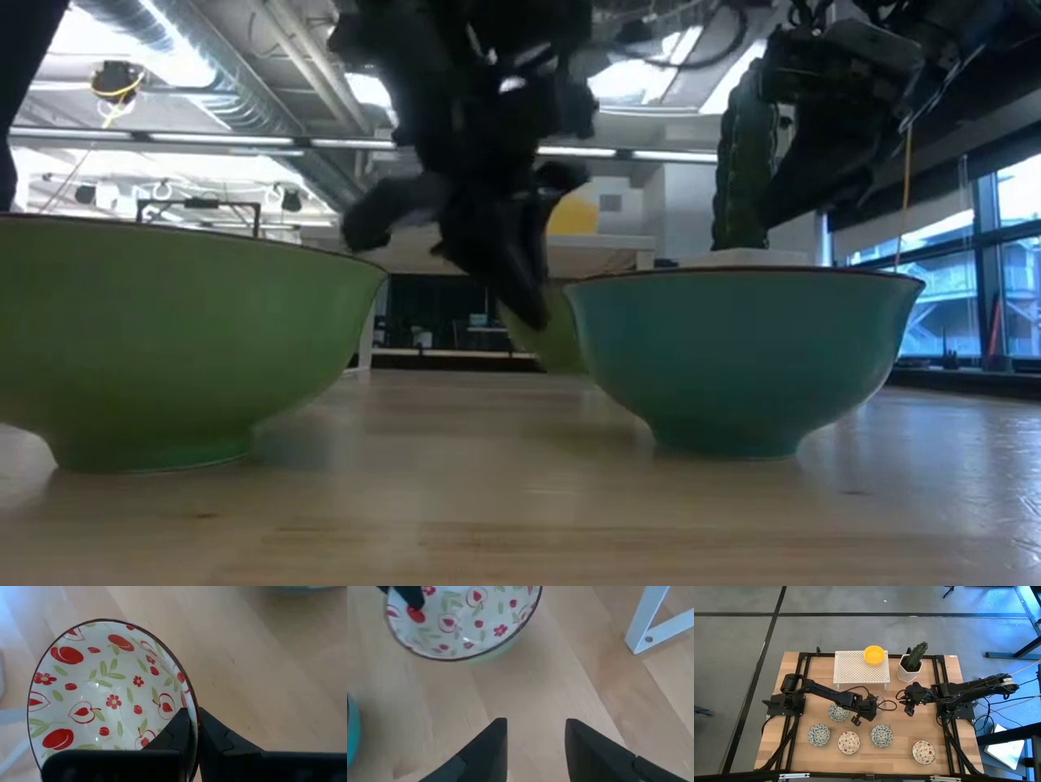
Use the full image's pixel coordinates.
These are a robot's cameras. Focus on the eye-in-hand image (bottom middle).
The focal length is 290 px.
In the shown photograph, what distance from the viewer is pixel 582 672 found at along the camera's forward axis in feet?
0.834

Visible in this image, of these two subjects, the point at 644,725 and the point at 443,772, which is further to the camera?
the point at 644,725

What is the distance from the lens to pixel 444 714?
10.04 inches

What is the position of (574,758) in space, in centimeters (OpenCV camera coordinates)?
(1.8, 2.5, 9.7)

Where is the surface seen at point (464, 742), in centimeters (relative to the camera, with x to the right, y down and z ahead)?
(-4.8, 5.0, 24.3)

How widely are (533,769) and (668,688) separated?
0.129 meters

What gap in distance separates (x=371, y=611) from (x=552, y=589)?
0.198 metres

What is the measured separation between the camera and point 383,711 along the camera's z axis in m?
0.263

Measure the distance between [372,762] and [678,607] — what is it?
30.7cm

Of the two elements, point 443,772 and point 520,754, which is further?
point 520,754

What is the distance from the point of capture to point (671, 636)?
0.257 meters

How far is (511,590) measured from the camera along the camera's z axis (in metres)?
0.250

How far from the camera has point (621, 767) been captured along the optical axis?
69 mm

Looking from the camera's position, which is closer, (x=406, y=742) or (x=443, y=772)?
(x=443, y=772)

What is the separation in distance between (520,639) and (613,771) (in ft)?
0.709

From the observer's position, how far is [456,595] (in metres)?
0.262

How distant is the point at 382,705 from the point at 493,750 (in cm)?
22.7

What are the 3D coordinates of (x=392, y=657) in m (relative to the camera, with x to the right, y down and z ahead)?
(-0.129, -0.027, 0.285)

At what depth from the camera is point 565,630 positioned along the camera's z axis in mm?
272

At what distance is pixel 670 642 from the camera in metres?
0.255

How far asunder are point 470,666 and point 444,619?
1.90 inches
